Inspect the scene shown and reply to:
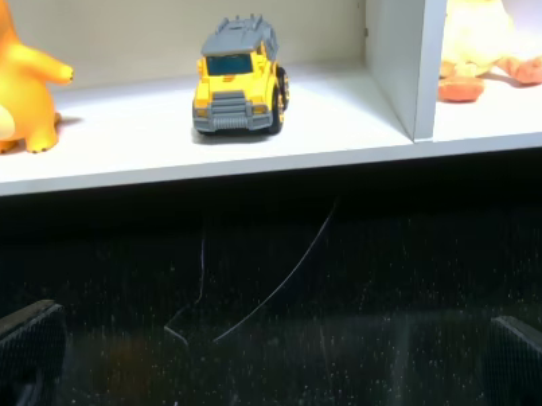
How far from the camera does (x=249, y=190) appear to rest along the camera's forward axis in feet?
1.423

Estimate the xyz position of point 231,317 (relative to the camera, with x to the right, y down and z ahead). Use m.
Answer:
(-0.027, 0.079, 0.299)

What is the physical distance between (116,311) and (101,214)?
5.59 inches

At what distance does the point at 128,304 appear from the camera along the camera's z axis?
1.043 ft

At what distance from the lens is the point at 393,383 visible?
246 mm

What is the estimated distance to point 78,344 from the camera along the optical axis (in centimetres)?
29.0

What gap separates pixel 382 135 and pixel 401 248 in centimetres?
9.5

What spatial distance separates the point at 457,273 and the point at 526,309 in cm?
4.7

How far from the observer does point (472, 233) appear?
1.137 ft

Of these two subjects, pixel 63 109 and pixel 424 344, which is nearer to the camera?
pixel 424 344

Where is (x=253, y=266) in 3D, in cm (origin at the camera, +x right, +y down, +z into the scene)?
(-1.4, 5.0, 34.0)

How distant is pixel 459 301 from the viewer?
291 mm

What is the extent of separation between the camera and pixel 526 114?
299 mm

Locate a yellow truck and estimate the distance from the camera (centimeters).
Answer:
[240, 74], 29.4 centimeters

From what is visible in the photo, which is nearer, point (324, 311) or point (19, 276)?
point (324, 311)

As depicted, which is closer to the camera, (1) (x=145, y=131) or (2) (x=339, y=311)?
(2) (x=339, y=311)

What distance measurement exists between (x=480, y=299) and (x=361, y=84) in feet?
0.658

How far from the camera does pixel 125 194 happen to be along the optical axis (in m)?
0.453
